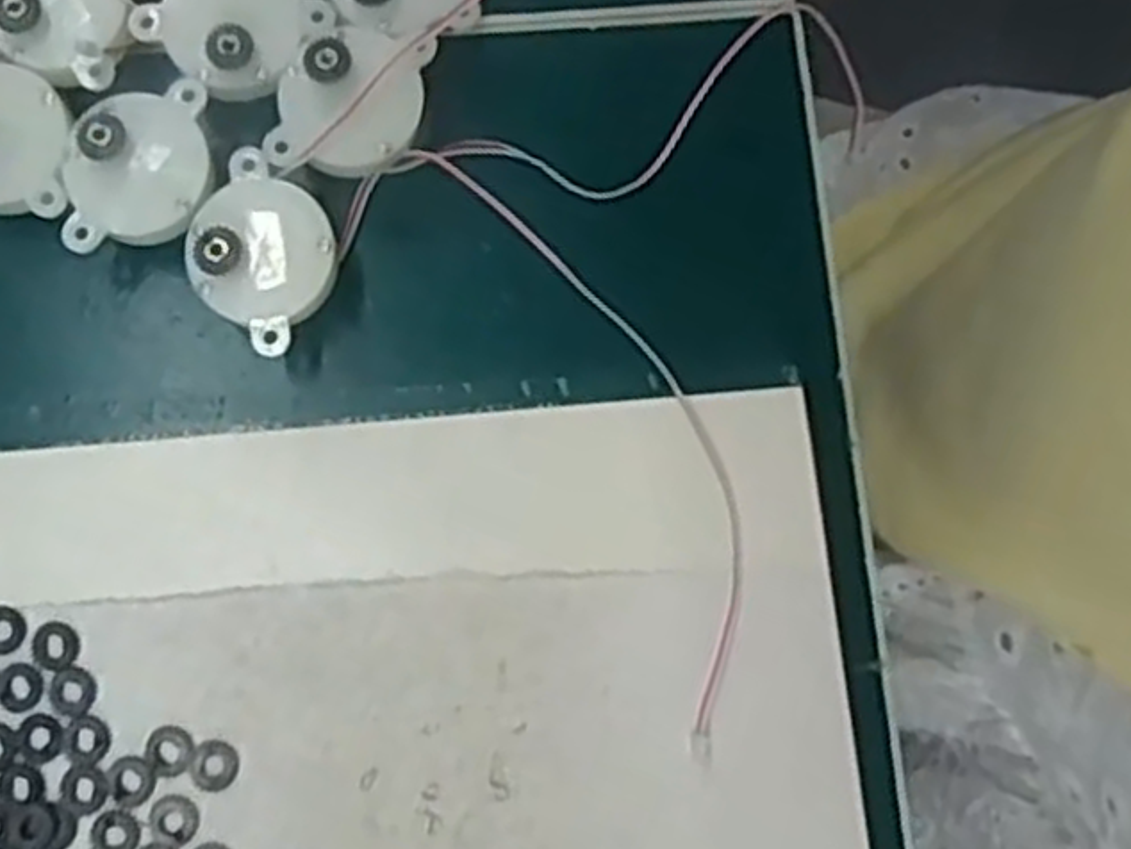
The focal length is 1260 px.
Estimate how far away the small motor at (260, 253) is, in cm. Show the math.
Opposite edges: (202, 202), (322, 305)
Actual size ≈ 3.5 cm
Size in pixels = √((322 − 202)² + (305 − 202)²) = 158 px
Depth = focal length × actual size / size in pixels = 1260 × 3.5 / 158 = 27.9 cm
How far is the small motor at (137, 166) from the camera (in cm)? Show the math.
Opposite edges: (137, 91), (137, 246)
Actual size ≈ 3.5 cm
Size in pixels = 246 − 91 = 155 px
Depth = focal length × actual size / size in pixels = 1260 × 3.5 / 155 = 28.5 cm
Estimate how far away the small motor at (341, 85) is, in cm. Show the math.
Opposite edges: (276, 101), (425, 101)
Actual size ≈ 3.4 cm
Size in pixels = 425 − 276 = 149 px
Depth = focal length × actual size / size in pixels = 1260 × 3.4 / 149 = 28.8 cm
